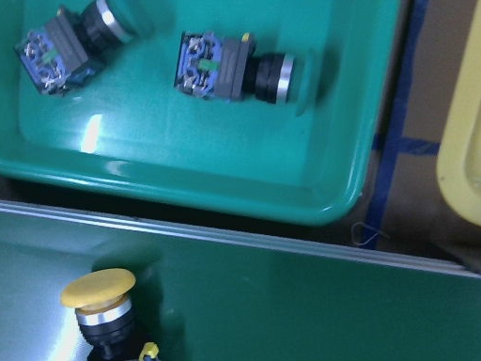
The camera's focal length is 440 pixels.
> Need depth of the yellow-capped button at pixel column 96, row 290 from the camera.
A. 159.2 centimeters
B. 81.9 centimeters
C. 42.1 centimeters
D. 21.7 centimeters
D.
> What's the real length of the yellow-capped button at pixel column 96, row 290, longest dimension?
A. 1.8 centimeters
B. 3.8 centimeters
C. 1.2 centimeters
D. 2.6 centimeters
B.
